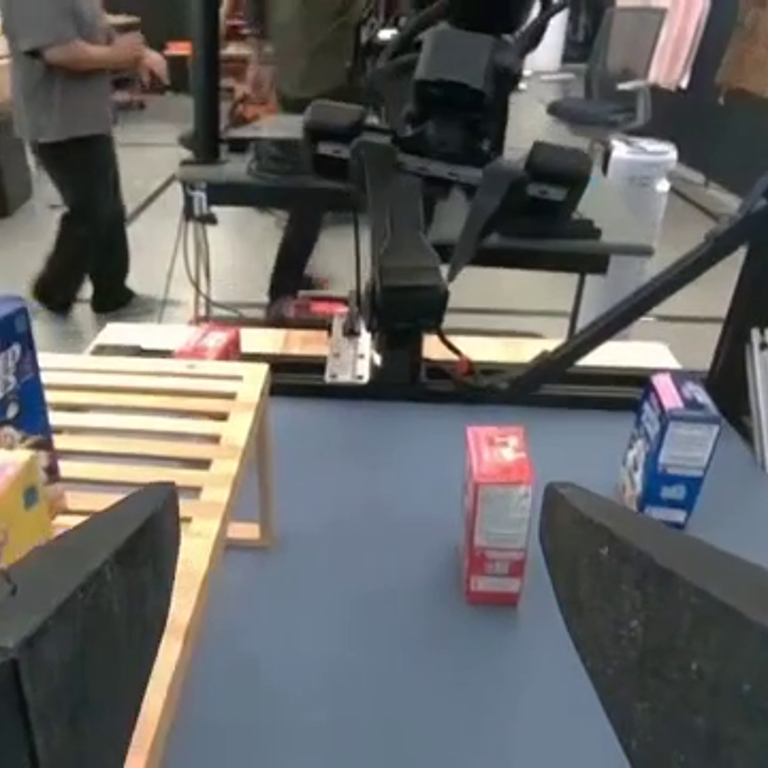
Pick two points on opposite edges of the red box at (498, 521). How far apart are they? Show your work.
True size: about 13.5 cm
Edge pixels: (498, 427), (498, 604)
Size in pixels = 604 - 427 = 177 px
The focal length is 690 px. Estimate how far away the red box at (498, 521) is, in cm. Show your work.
Depth = focal length * true size / size in pixels = 690 * 13.5 / 177 = 52.6 cm
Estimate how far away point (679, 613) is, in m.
0.073
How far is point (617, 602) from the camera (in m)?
0.085
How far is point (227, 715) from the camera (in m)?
0.448
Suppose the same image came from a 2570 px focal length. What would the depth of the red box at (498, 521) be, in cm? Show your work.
Depth = focal length * true size / size in pixels = 2570 * 13.5 / 177 = 196.0 cm
